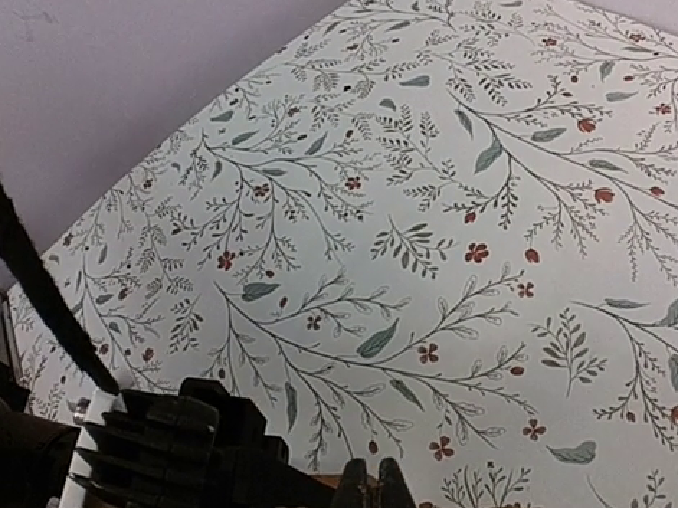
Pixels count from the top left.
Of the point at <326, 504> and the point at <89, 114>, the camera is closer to the point at <326, 504>.
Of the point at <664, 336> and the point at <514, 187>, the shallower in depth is the point at <664, 336>.
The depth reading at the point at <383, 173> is sixteen inches.
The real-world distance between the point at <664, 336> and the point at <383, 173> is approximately ten inches.
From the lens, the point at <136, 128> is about twenty-three inches away.
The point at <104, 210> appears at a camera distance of twenty-one inches.
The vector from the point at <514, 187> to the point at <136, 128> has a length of nineteen inches.
